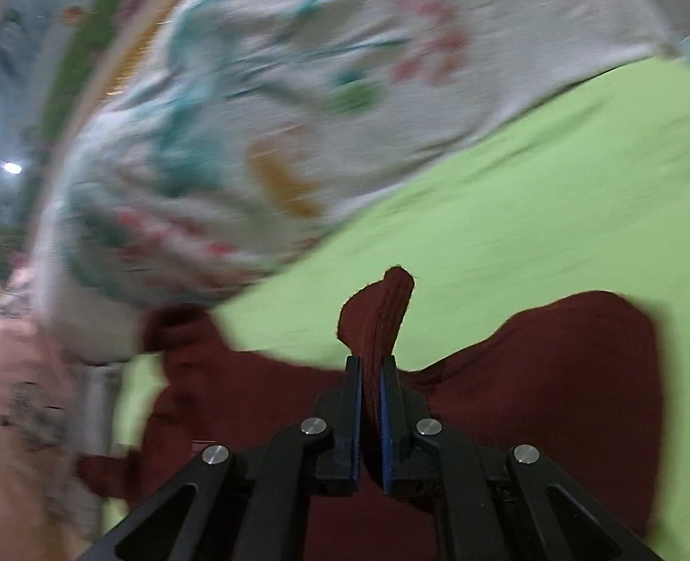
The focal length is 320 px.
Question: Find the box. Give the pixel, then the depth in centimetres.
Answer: No box in view, so I can't say.

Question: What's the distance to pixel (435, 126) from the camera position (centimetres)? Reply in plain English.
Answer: The depth is 30.4 cm.

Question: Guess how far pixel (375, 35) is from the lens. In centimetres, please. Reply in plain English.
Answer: Looks like 26.5 cm.

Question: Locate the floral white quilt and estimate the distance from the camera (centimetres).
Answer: (279, 114), 32.2 cm

